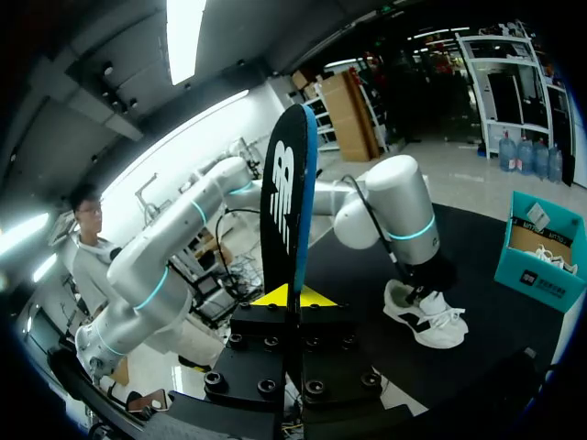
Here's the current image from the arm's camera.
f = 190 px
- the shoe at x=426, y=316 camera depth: 0.35 m
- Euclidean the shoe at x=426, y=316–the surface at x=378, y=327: 0.17 m
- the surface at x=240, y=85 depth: 3.98 m
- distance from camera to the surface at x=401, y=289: 0.46 m
